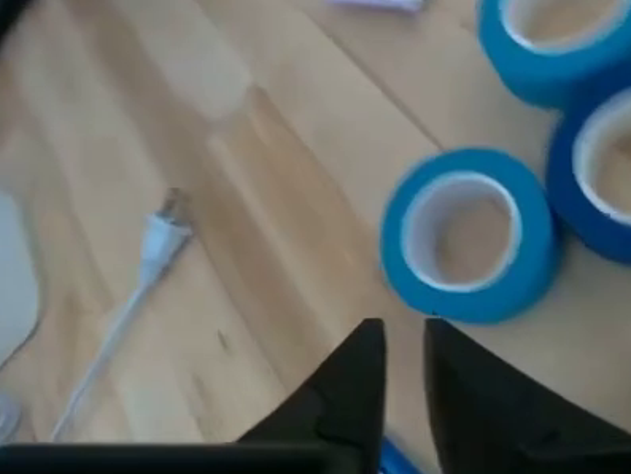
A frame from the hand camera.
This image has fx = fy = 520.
Operator: What's the distance from my viewpoint to point (180, 170)? A rough figure will do. Answer in a sentence.
Robot: Point (180, 170) sits about 0.31 m away.
Operator: Depth reading at point (137, 345)? A rough figure will do. Answer in a sentence.
Robot: It's about 0.30 m away.
Operator: which is nearer, point (231, 0) or point (507, 290)
Answer in a sentence.
Robot: Point (507, 290) is the nearer one.
